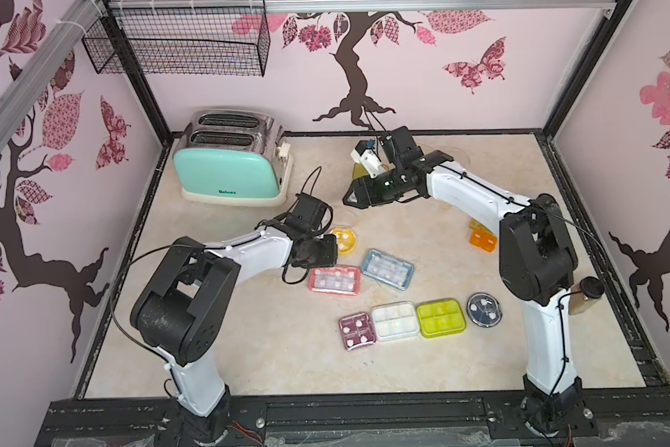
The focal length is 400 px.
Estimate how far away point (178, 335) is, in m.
0.469
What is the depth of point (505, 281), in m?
0.599
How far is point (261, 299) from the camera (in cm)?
92.1
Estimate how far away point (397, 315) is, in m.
0.872
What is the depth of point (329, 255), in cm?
85.4
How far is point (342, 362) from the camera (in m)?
0.824
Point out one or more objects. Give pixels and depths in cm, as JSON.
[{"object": "blue rectangular pillbox", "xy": [383, 267], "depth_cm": 93.9}, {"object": "dark round pillbox", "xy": [483, 309], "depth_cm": 88.2}, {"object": "clear white pillbox front", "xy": [397, 321], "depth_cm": 86.9}, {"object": "magenta small pillbox", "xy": [357, 332], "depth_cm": 84.0}, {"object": "green lid white pillbox", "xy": [443, 318], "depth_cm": 86.4}]
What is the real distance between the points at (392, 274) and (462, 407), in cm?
28.8
